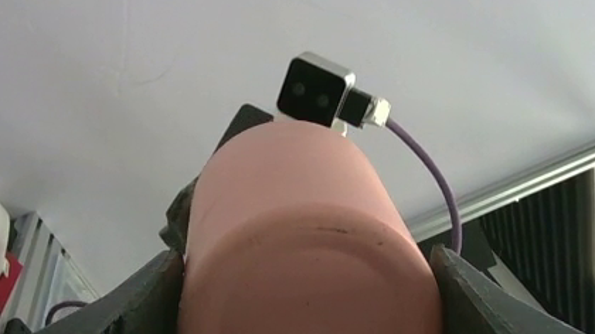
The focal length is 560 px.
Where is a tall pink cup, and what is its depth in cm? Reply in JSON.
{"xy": [310, 309], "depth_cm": 12.1}
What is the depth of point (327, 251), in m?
0.119
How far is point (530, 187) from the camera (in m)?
0.968
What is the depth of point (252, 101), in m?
0.777
